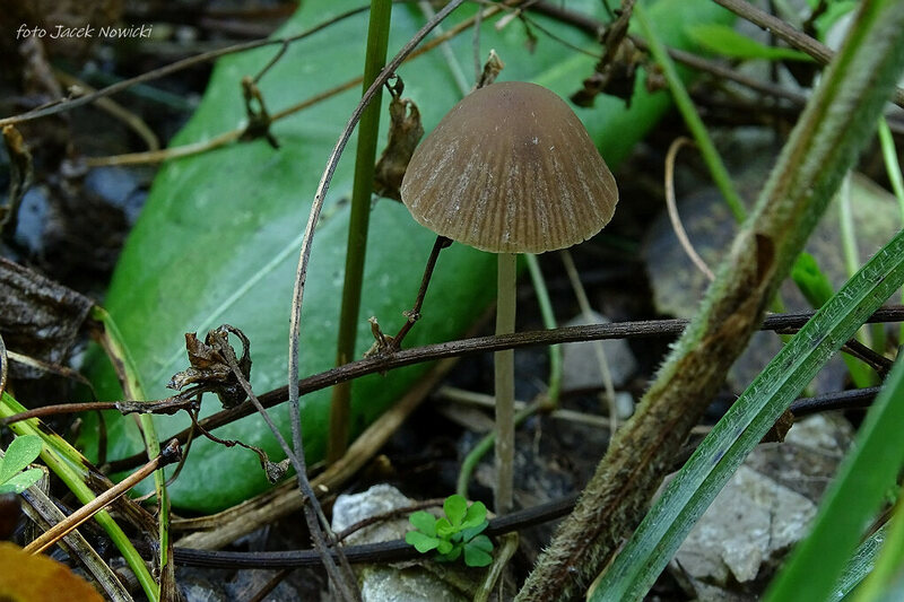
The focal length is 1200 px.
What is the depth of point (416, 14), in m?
0.200
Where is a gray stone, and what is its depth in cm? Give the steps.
Location: (765, 505)
Edges: (697, 579), (842, 419)
Apparent size = sqrt((842 - 697)^2 + (579 - 419)^2) = 216 px
True size ≈ 2.9 cm
Distance from the camera = focal length * true size / apparent size = 1200 * 2.9 / 216 = 16.1 cm
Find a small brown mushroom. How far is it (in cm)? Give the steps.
Location: (510, 200)
Edges: (506, 508), (510, 81)
Apparent size = sqrt((510 - 506)^2 + (508 - 81)^2) = 427 px
True size ≈ 4.6 cm
Distance from the camera = focal length * true size / apparent size = 1200 * 4.6 / 427 = 12.9 cm
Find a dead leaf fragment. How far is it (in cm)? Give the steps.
Location: (398, 144)
Edges: (388, 197), (400, 78)
Apparent size = sqrt((400 - 388)^2 + (197 - 78)^2) = 120 px
True size ≈ 1.5 cm
Distance from the camera = focal length * true size / apparent size = 1200 * 1.5 / 120 = 15.0 cm
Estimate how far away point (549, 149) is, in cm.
12.9
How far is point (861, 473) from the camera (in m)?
0.100
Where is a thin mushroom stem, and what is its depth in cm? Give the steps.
Location: (504, 384)
Edges: (502, 513), (506, 253)
Apparent size = sqrt((506 - 502)^2 + (513 - 253)^2) = 260 px
True size ≈ 3.2 cm
Distance from the camera = focal length * true size / apparent size = 1200 * 3.2 / 260 = 14.8 cm
